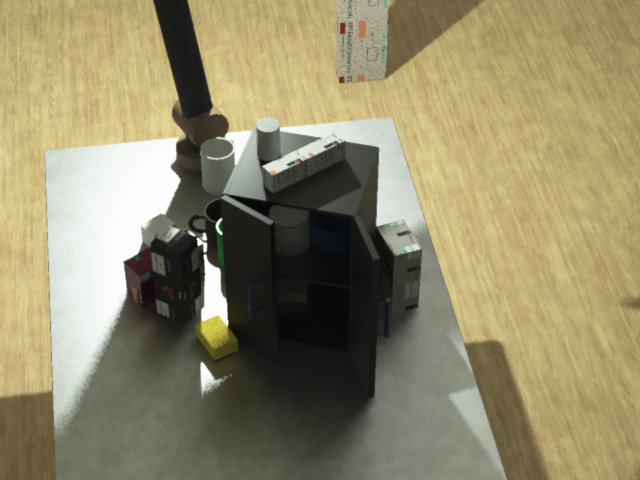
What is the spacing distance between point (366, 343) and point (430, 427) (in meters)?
0.213

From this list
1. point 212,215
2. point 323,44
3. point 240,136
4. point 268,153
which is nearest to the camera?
point 268,153

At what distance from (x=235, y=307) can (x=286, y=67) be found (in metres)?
1.931

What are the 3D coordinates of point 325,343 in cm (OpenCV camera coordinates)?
(1.1, 21.5, 305.0)

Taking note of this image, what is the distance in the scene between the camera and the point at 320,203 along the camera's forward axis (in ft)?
9.186

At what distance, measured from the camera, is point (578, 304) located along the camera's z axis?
157.18 inches

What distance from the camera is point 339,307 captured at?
123.11 inches

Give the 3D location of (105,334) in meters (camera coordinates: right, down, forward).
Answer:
(-0.451, 0.199, 3.078)

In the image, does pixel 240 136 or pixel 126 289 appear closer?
pixel 126 289

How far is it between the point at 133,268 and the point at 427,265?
64.7 centimetres

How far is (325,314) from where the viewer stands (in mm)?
3112

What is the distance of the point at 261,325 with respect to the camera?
9.729 ft

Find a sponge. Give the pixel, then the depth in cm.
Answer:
[216,338], 301.5 cm

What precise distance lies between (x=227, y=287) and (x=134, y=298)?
0.277 meters

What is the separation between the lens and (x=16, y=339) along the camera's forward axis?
389.2cm

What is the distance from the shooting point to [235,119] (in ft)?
15.050

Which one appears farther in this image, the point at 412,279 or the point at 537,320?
the point at 537,320

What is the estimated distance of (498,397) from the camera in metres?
3.746

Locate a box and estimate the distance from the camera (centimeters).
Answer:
(399, 265), 302.8 centimeters
